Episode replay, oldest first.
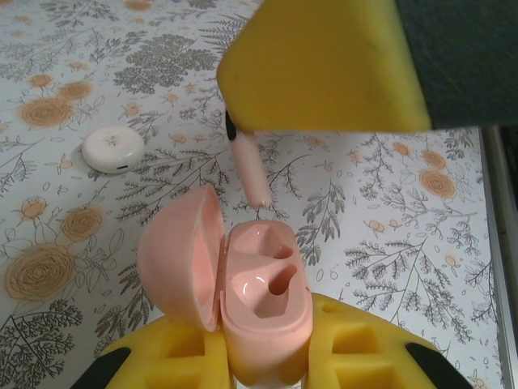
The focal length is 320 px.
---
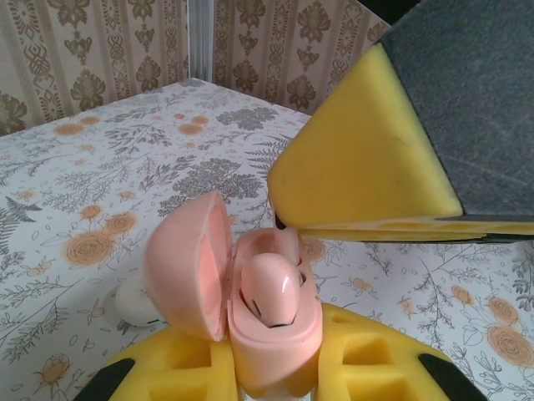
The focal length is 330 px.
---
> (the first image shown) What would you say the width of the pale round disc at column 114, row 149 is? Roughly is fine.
5 cm
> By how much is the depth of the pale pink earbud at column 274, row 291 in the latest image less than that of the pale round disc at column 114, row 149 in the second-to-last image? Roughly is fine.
19 cm
